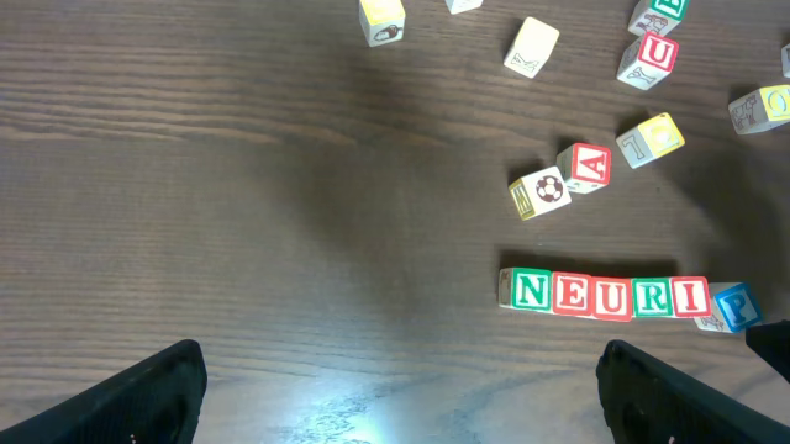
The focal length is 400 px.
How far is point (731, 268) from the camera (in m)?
0.331
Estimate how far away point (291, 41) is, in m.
0.337
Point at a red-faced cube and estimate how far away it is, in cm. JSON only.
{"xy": [572, 304], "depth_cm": 28.5}
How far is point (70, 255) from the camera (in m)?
0.295
